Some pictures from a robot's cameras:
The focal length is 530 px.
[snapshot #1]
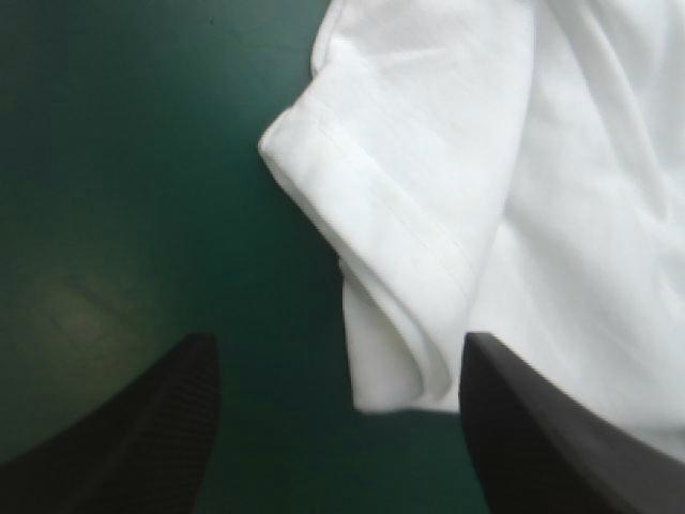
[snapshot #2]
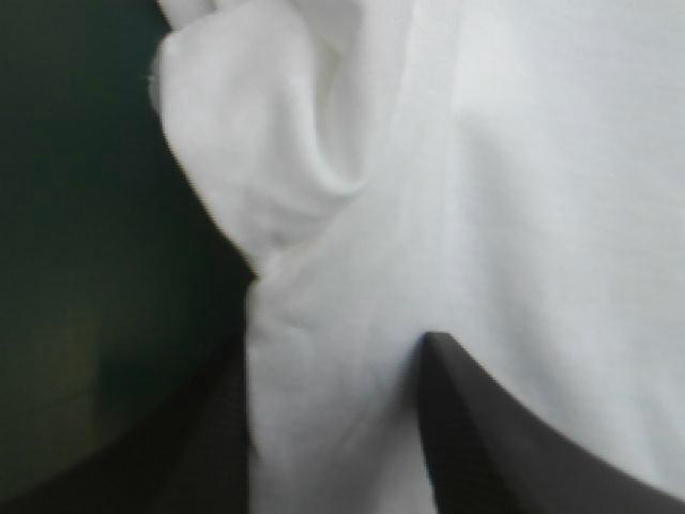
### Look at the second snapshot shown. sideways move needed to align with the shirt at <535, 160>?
Right 4.7 cm.

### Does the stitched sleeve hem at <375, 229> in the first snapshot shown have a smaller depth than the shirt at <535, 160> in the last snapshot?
No.

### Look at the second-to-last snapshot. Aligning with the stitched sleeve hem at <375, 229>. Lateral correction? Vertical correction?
Right 1.0 cm, then up 1.7 cm.

